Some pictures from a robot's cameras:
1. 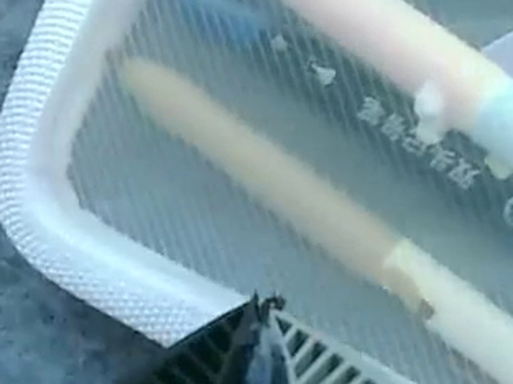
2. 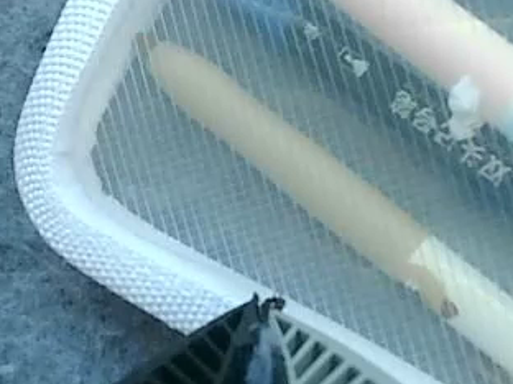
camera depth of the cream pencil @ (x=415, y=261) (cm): 13.5
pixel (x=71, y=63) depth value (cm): 14.7
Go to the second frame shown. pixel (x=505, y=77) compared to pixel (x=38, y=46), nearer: pixel (x=505, y=77)
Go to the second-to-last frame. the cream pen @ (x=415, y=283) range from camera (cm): 13.5
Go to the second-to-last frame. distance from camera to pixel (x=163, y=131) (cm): 14.9
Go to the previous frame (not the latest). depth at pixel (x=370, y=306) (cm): 13.7
